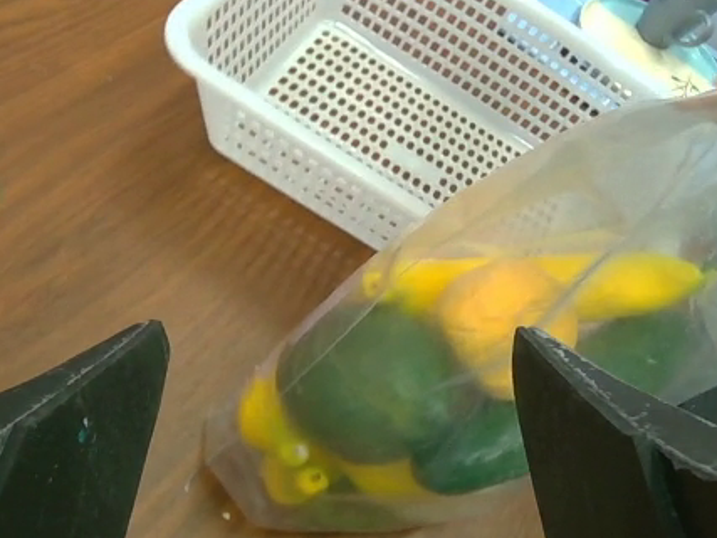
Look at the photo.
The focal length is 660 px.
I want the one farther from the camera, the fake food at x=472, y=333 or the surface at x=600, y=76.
surface at x=600, y=76
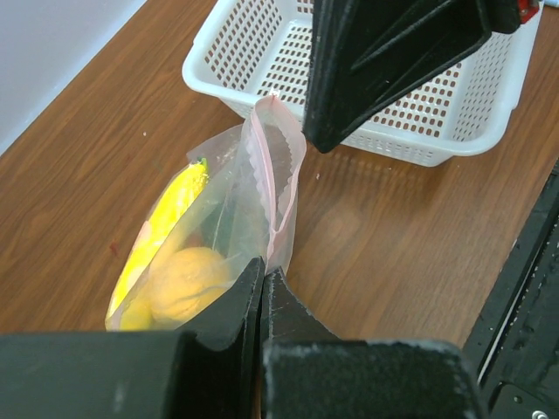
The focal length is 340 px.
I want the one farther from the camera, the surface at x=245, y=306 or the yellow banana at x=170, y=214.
yellow banana at x=170, y=214
